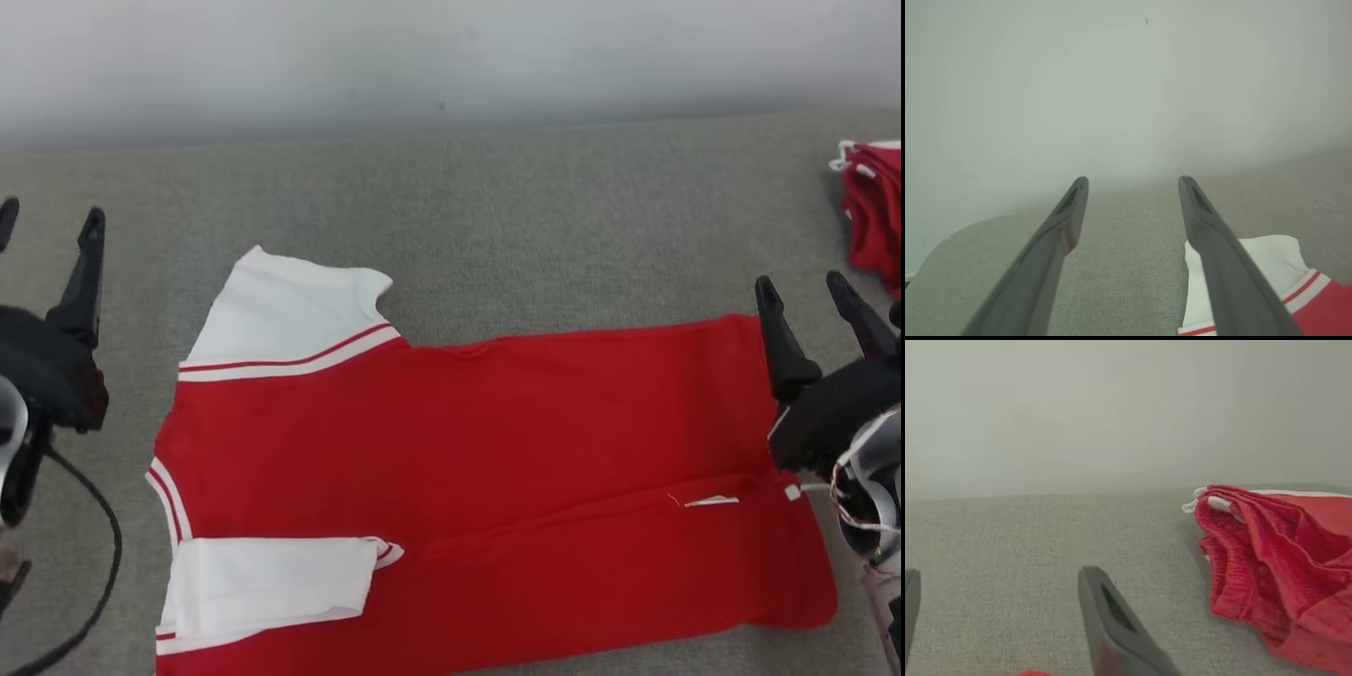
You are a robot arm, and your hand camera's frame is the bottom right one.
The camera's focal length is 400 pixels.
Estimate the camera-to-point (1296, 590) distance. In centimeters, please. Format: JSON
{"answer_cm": 23.0}
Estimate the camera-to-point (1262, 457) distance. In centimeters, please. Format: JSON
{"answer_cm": 56.8}
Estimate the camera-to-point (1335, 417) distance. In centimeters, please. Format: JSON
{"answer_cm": 56.0}
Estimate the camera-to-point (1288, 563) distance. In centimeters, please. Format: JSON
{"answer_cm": 24.5}
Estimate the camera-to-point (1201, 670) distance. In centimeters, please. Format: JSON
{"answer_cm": 22.4}
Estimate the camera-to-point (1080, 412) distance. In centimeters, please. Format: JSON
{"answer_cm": 48.5}
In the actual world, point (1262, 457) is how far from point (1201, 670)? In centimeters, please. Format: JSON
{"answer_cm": 39.3}
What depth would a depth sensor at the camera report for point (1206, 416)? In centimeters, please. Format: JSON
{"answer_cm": 52.3}
